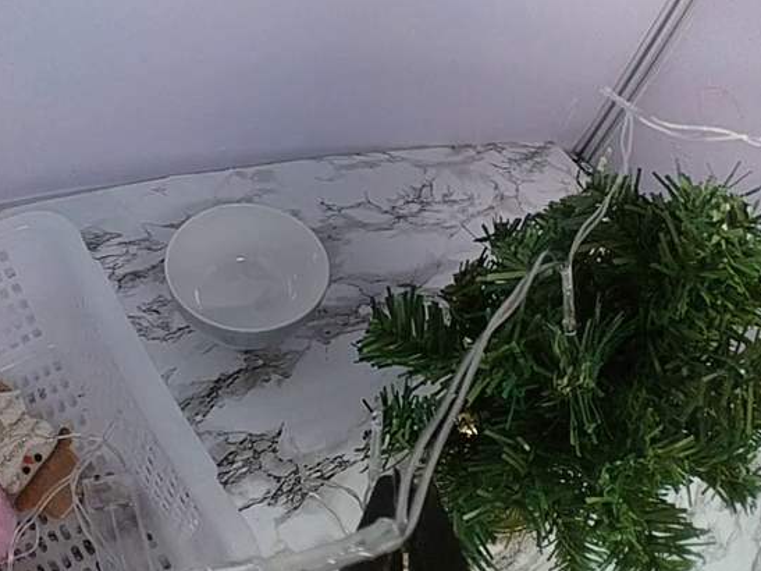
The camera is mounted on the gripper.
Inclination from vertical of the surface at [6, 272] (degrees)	15°
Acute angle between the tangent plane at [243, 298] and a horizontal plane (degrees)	14°
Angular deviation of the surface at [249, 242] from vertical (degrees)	38°
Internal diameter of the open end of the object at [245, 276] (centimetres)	11.1 cm
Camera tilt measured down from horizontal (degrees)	49°
